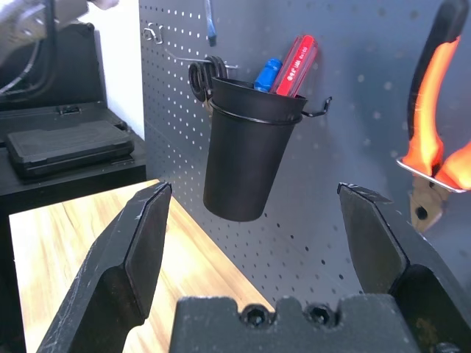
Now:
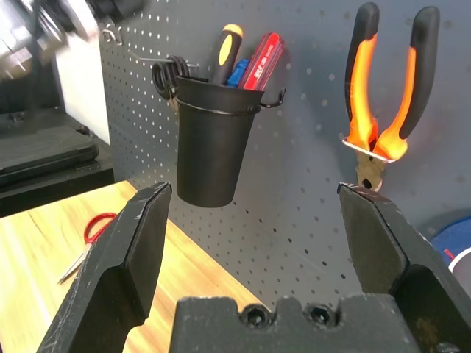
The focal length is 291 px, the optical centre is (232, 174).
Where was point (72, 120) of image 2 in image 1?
[112, 115]
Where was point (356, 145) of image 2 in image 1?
[413, 168]
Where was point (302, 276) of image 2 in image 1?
[334, 303]
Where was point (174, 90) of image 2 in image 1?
[209, 92]
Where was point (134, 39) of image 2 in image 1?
[174, 38]
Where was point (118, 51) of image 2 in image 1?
[157, 49]
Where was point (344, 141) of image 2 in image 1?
[399, 161]
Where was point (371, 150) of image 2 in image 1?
[433, 175]
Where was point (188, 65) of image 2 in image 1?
[226, 67]
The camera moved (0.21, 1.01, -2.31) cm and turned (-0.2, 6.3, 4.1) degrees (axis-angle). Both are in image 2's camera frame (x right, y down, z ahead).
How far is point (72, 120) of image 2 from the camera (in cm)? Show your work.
Match in image 1: (112, 115)
Lens distortion: small
With the camera's turn undone = (112, 115) rotated by (0.2, -6.3, -4.1) degrees = (68, 121)
Disparity in x = 68 − 72 = -4 px, too small to triangulate
Depth ≈ 119.4 cm
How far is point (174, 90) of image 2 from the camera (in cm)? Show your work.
Match in image 1: (209, 92)
Lens distortion: small
With the camera's turn undone = (209, 92) rotated by (0.2, -6.3, -4.1) degrees = (170, 93)
Disparity in x = 170 − 174 = -4 px, too small to triangulate
Depth ≈ 38.0 cm
